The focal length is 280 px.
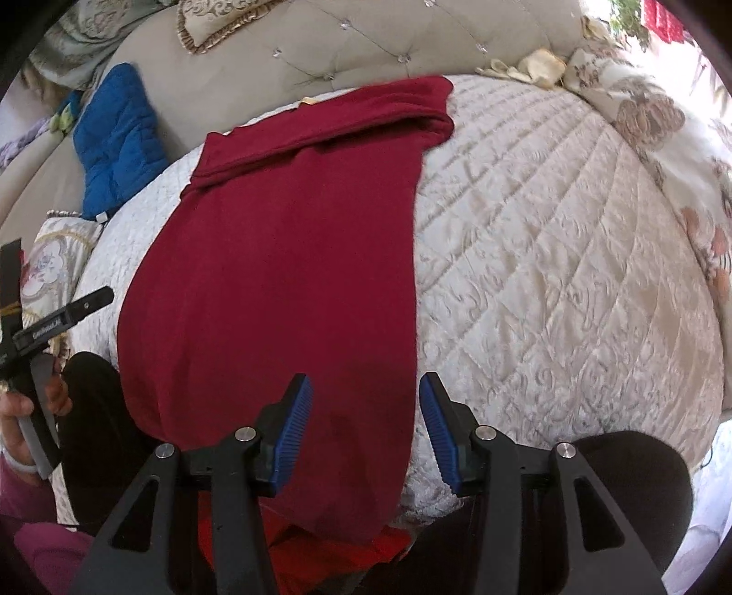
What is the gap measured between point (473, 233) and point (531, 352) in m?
0.085

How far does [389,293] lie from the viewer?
0.527 ft

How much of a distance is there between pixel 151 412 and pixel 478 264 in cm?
28.0

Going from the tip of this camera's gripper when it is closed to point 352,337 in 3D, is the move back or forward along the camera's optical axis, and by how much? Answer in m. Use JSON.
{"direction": "forward", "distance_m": 0.026}

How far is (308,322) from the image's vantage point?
0.167 metres

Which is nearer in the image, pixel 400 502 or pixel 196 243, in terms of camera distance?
pixel 400 502

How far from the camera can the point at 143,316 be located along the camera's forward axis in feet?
0.731

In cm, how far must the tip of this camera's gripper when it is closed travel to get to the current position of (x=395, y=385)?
1.7

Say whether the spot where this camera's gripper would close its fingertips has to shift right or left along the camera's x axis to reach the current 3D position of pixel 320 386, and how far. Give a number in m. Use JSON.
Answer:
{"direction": "left", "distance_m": 0.026}

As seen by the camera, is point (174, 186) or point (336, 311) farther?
point (174, 186)

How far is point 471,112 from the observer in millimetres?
260

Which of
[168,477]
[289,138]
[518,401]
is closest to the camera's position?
[168,477]

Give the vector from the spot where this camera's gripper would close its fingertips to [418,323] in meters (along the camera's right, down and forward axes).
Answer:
(0.028, -0.027, 0.025)

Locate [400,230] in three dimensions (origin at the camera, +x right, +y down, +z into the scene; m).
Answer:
(0.022, -0.050, 0.178)

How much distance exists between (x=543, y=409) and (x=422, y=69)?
57.9 cm

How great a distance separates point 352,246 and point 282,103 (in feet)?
1.760

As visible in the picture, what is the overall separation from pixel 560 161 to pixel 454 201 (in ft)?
0.412

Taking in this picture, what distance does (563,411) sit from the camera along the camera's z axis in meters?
0.119

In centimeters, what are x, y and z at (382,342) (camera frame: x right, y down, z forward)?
(0.8, 1.9, 15.0)

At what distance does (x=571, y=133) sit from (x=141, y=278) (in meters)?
0.522

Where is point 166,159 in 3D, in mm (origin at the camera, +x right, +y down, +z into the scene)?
(-636, -470, 633)

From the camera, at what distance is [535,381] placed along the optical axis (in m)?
0.126

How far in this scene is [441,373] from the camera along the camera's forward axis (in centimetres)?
14.1

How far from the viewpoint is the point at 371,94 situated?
0.891 ft

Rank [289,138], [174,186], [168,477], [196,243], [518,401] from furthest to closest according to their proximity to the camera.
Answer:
[174,186]
[289,138]
[196,243]
[518,401]
[168,477]

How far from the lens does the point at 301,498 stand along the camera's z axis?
0.424 feet

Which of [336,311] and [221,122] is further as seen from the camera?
[221,122]
